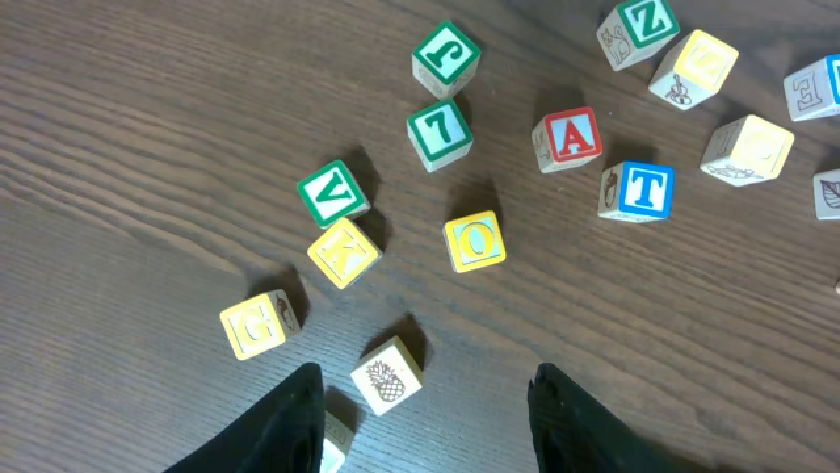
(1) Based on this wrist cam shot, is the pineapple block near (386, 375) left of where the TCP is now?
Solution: Yep.
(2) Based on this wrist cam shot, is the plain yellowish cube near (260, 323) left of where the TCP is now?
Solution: Yep.
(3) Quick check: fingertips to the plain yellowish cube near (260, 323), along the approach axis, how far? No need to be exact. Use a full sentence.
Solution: For the fingertips to be even with the plain yellowish cube near (260, 323), the arm must advance 12 cm.
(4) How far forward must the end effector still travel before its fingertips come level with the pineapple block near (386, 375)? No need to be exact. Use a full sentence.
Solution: The along-axis distance from the fingertips to the pineapple block near (386, 375) works out to 11 cm.
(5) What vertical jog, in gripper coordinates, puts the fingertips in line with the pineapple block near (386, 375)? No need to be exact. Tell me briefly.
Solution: Go 10 cm down.
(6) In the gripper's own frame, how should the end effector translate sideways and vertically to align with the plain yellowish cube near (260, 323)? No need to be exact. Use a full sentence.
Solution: Move the gripper 9 cm to the left and 8 cm down.
